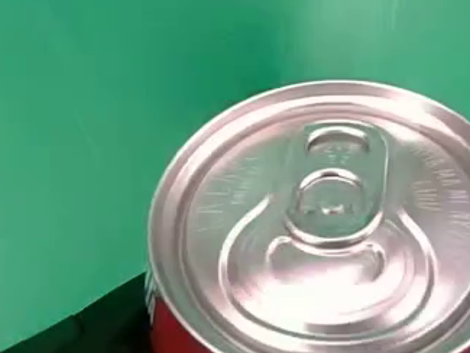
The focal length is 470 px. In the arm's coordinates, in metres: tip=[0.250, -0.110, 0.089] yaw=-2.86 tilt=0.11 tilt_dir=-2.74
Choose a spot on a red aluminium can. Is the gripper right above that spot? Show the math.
Red aluminium can: at (342, 298)
Spot straight below the gripper: (330, 280)
Gap right in the image ≈ -0.005 m (measured in the arm's xy plane; from this camera angle, the point appears right of the landing spot)
Gap up in the image ≈ 0.017 m (measured in the arm's xy plane; from this camera angle, the point appears below the landing spot)
Image right, in the arm's axes = (cos(yaw), sin(yaw)) = (cos(-2.86), sin(-2.86)) = (-0.961, -0.278)
Image up, in the arm's axes = (-sin(yaw), cos(yaw)) = (0.278, -0.961)
Move = gap right × image right + gap up × image up = -0.005 × (-0.961, -0.278) + 0.017 × (0.278, -0.961) = (0.010, -0.015) m
Target = tip + move = (0.250, -0.110) + (0.010, -0.015) = (0.260, -0.125) m
Distance to move = √(0.010² + (-0.015)²) = 0.018 m
Lined up (within 0.02 m)? 0.018 < 0.02, so yes
